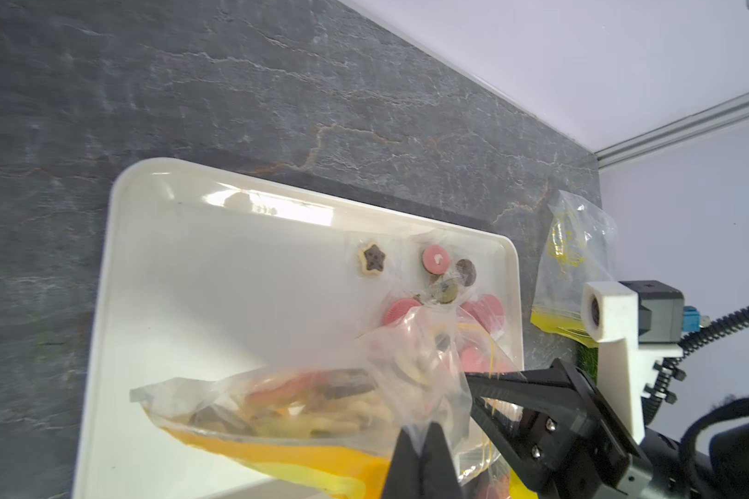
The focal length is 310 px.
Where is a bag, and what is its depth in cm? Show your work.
Pixel: (577, 252)
Endpoints: (539, 262), (612, 275)
Apparent size = √((612 − 539)² + (275 − 262)²) = 74 px
Physical size ≈ 12.1 cm
Distance = focal length × physical size ÷ apparent size = 310 × 12.1 ÷ 74 = 50.7 cm
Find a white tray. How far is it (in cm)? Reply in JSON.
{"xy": [192, 298], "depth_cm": 21.0}
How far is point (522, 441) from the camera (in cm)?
19.5
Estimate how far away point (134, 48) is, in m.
0.211
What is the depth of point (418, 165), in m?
0.355
